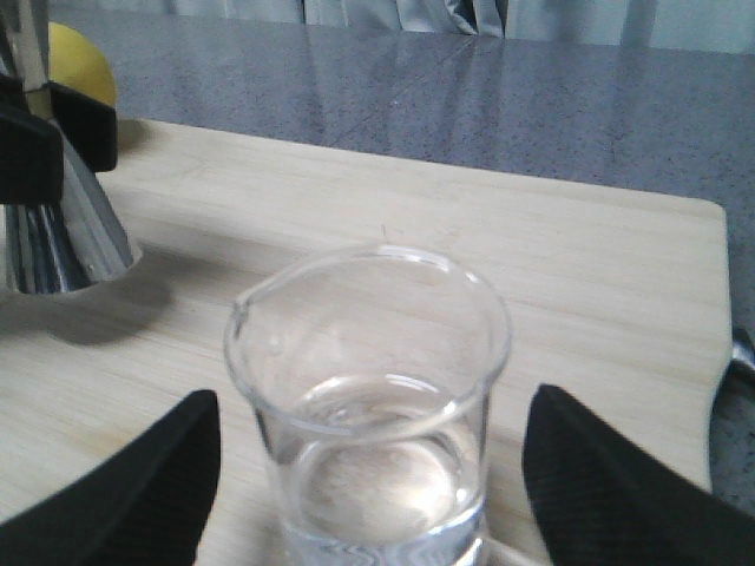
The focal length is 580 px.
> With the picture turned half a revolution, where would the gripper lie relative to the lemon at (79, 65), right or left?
Left
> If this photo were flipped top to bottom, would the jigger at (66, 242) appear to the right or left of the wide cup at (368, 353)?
Left
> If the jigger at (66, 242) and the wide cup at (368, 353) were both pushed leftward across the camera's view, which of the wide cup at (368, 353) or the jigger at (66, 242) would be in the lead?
The jigger
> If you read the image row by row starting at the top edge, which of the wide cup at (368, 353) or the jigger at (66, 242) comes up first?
The jigger
